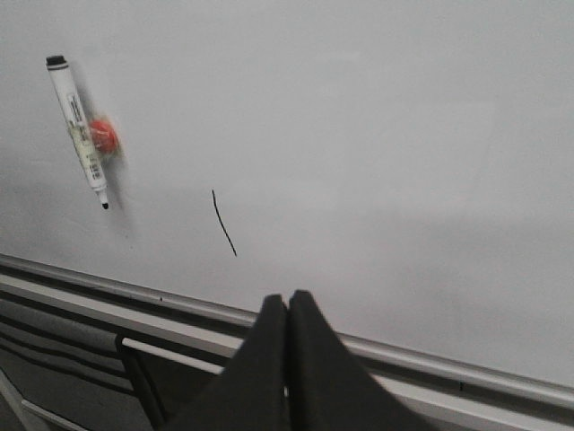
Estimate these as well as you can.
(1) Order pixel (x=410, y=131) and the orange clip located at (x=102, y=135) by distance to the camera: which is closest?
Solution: The nearer one is pixel (x=410, y=131).
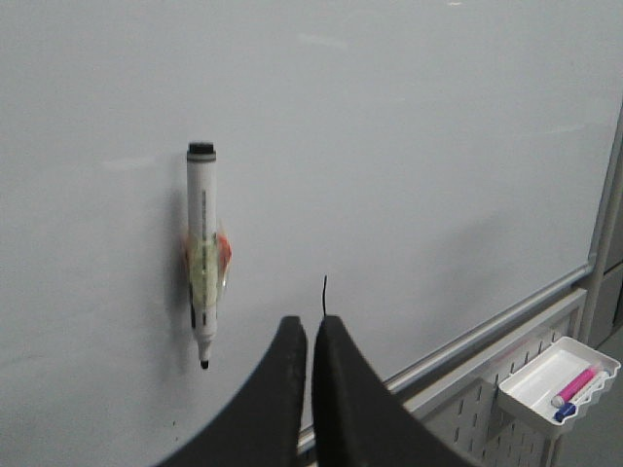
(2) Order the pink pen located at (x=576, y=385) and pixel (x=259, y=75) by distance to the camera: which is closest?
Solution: The nearer one is pixel (x=259, y=75).
